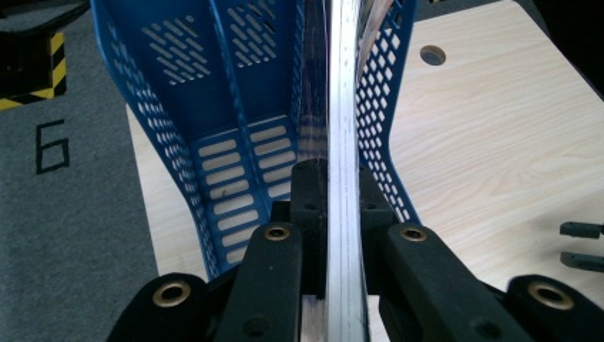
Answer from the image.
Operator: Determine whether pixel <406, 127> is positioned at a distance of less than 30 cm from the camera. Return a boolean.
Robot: false
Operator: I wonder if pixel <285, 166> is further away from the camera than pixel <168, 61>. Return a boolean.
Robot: true
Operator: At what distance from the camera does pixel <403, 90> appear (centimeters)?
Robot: 55.0 cm
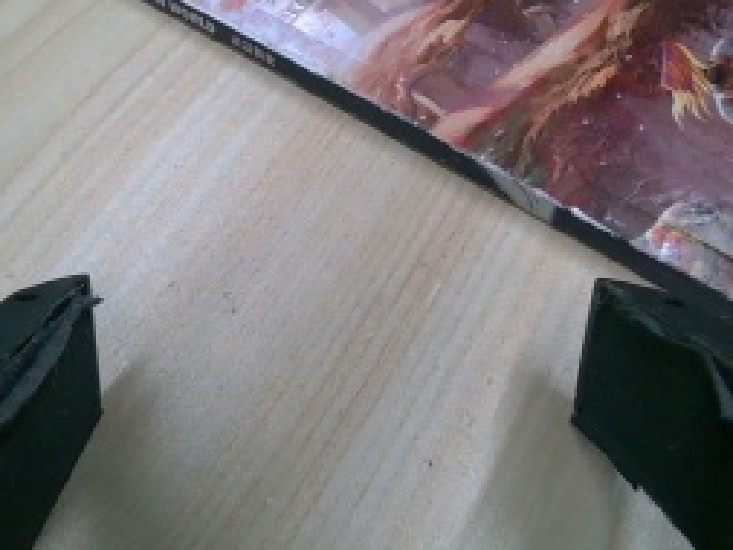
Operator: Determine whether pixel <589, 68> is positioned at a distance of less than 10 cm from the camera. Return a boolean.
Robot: false
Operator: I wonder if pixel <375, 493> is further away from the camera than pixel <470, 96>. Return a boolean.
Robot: false
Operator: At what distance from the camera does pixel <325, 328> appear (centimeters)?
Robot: 10.9 cm
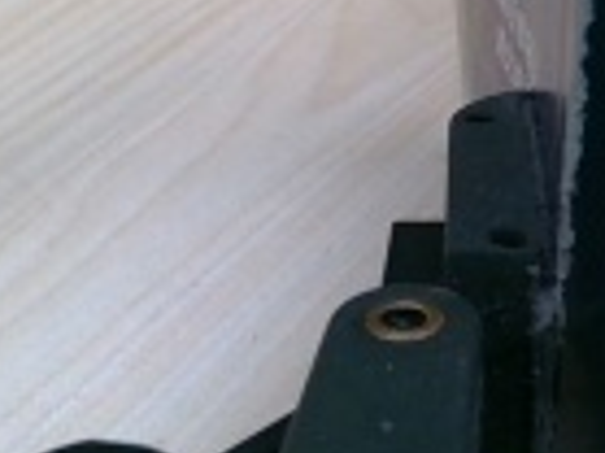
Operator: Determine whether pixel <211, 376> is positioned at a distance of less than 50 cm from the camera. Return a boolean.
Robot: true
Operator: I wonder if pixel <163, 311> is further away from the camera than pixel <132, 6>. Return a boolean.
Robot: false
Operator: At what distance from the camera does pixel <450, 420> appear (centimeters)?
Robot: 6.5 cm
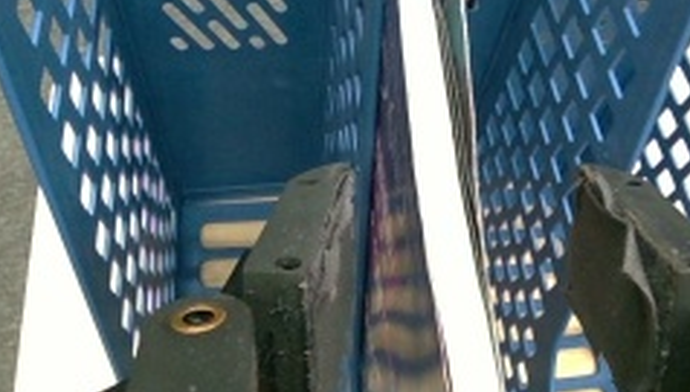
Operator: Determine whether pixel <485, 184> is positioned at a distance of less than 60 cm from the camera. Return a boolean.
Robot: true
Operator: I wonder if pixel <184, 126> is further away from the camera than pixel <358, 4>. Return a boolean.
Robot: true
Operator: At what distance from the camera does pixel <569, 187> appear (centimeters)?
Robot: 23.3 cm
